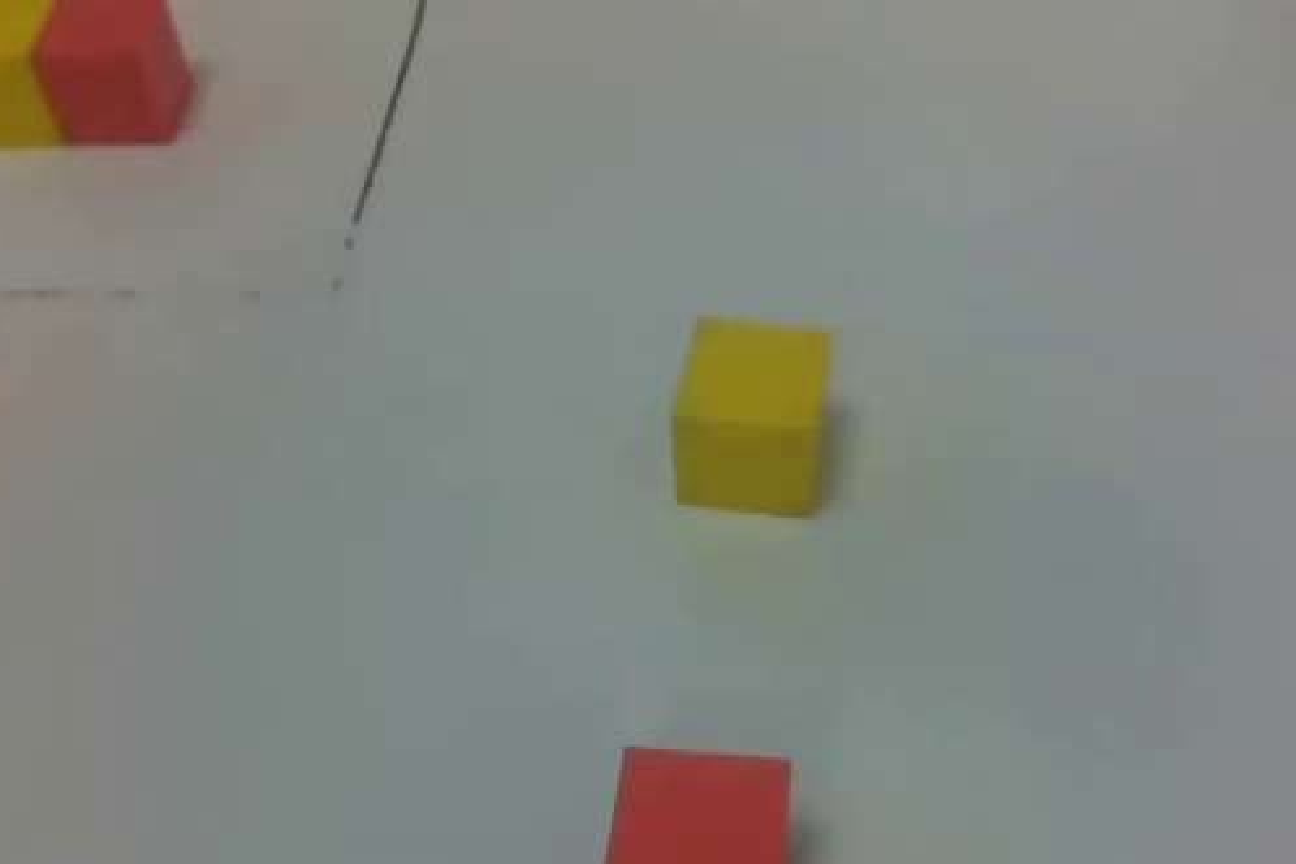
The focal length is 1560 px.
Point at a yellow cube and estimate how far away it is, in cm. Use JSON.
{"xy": [753, 412], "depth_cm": 44.0}
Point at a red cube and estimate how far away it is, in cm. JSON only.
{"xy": [698, 862], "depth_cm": 35.6}
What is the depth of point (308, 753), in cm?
42.3
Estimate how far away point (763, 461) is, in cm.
44.9
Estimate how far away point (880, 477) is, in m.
0.47
